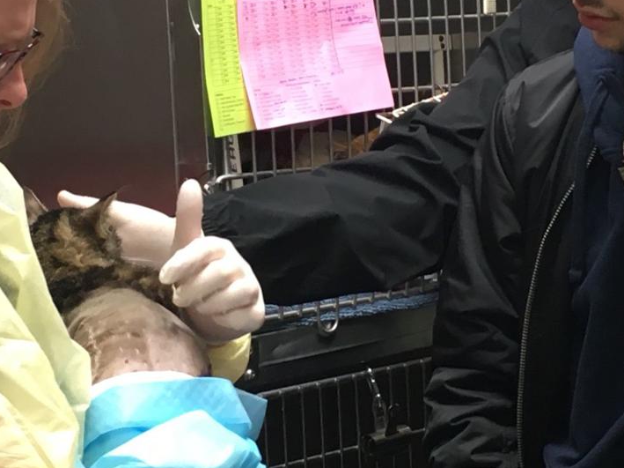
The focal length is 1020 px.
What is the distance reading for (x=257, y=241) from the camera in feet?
4.13

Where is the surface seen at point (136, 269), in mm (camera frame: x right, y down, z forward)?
(-192, 39, 1116)

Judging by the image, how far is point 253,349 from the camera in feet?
4.40

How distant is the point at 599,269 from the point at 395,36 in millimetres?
538

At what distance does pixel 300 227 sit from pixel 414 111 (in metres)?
0.28

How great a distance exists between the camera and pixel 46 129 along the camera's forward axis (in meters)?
1.32

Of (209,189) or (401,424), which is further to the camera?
(401,424)

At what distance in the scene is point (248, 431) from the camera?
95 cm

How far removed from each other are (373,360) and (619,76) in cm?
53

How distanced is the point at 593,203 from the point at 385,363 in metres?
0.45

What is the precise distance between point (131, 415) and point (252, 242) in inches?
16.5

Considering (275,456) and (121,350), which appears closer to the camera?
(121,350)

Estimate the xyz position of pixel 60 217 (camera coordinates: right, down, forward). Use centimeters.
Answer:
(-28, -2, 112)

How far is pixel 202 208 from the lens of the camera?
1211 mm

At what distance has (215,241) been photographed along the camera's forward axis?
1.09 metres

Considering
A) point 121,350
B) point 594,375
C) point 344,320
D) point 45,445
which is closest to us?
point 45,445

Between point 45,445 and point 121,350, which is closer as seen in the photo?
point 45,445

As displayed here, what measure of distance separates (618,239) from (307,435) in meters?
0.57

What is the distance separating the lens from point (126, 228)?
1162 mm

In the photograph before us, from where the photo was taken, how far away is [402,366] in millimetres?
1553

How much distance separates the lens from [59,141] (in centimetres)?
132

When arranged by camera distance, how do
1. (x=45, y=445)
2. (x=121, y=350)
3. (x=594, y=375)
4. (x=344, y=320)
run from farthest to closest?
(x=344, y=320) → (x=594, y=375) → (x=121, y=350) → (x=45, y=445)

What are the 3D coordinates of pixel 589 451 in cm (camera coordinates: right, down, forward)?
(30, 24, 116)
